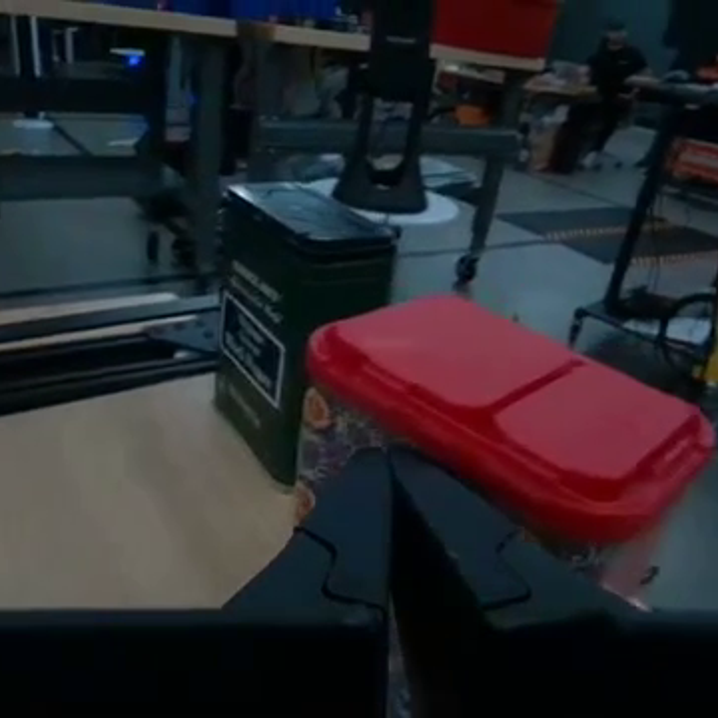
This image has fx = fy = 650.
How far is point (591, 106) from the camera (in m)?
5.11
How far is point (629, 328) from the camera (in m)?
2.42
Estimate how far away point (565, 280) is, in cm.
320.0
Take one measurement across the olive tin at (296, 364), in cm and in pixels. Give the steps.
Real span: about 9.0 cm
Endpoints: (286, 482), (313, 190)
Apparent span = sqrt((313 - 286)^2 + (482 - 190)^2) = 293 px
